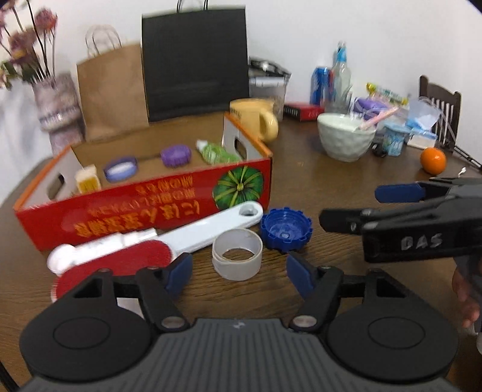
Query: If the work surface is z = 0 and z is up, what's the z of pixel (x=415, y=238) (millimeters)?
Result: 105
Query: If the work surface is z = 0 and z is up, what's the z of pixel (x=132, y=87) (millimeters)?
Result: 134
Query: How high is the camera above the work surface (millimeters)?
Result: 171
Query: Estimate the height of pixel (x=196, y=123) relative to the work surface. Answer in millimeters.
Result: 55
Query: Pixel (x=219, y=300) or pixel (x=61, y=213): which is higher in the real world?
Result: pixel (x=61, y=213)
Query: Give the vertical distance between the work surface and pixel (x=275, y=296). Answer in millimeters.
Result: 0
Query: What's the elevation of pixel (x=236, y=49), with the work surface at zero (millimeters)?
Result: 199
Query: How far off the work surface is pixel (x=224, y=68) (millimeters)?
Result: 151
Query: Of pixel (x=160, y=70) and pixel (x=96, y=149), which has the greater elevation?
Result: pixel (x=160, y=70)
